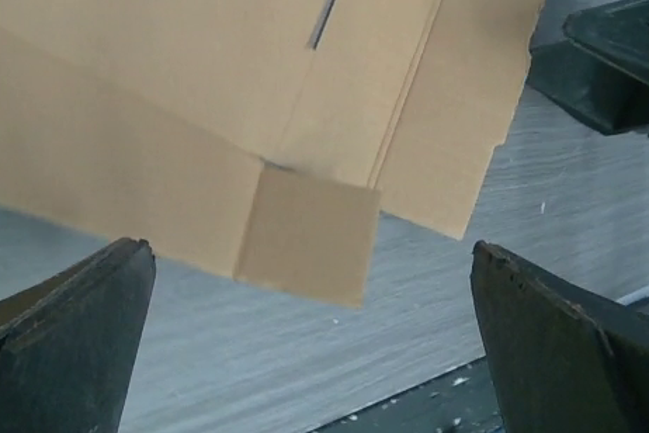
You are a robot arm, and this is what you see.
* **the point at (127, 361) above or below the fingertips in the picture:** below
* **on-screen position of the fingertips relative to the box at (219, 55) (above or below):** below
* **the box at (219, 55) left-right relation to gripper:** left
